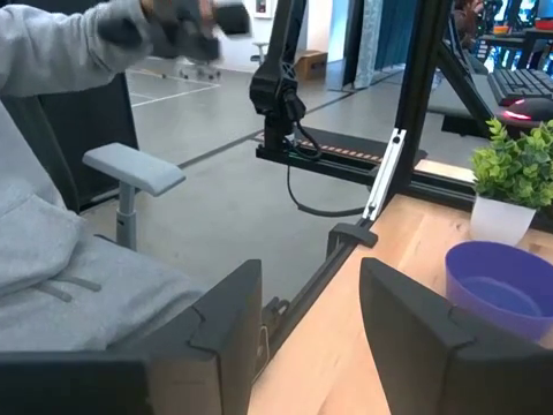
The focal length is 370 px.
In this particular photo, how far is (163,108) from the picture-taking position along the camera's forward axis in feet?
12.991

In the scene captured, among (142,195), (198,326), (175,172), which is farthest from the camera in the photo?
(142,195)

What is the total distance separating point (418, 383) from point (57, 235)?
691mm

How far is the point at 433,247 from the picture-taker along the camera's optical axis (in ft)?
1.582

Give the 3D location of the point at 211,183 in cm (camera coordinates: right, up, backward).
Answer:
(-41.8, 15.2, -242.5)

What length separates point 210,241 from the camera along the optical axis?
1866mm

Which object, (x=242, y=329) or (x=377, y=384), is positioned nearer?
(x=242, y=329)

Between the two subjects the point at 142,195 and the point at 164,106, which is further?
the point at 164,106

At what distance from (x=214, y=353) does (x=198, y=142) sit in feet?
10.288

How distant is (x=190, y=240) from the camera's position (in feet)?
6.147

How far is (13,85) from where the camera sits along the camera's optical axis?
574 millimetres

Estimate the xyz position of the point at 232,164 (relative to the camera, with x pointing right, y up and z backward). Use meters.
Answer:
(-0.318, 0.311, -2.712)

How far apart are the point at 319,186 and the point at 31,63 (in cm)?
186.0

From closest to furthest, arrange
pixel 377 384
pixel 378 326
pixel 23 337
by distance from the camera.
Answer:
pixel 378 326
pixel 377 384
pixel 23 337

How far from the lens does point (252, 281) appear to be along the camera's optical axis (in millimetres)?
87

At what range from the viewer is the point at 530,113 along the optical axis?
0.785 meters

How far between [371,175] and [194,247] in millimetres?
1351

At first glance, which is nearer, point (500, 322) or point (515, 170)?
point (500, 322)

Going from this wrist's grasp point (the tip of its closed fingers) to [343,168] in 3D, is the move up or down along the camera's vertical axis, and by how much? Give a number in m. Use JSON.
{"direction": "up", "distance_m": 0.086}

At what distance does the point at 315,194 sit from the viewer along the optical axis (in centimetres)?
221.2

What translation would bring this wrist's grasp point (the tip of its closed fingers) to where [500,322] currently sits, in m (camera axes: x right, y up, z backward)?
(0.191, -0.085, -0.225)

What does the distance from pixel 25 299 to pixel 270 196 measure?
1.762 m

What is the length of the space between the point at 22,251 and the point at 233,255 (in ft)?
3.981

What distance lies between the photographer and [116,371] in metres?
0.035

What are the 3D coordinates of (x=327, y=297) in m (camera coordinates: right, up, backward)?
(0.054, -0.096, -0.397)

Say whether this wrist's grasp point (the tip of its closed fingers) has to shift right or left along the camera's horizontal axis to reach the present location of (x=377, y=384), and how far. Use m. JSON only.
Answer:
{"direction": "right", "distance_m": 0.072}

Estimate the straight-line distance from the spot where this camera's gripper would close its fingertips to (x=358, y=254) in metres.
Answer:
0.371
